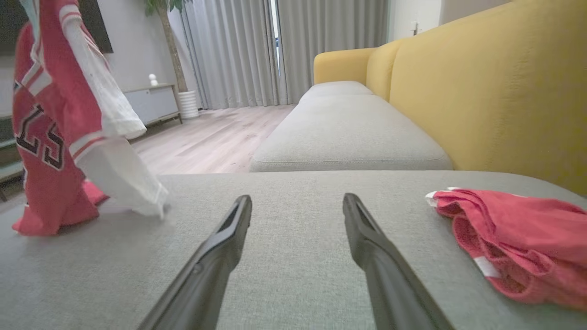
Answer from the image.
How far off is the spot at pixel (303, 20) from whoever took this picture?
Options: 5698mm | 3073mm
3073mm
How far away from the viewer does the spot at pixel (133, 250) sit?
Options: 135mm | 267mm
267mm
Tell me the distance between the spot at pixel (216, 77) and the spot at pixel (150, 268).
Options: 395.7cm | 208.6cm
395.7cm
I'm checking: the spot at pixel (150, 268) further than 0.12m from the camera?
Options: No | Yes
Yes
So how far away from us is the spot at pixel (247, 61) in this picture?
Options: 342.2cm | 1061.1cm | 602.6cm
342.2cm
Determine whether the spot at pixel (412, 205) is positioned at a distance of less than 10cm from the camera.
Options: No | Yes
No
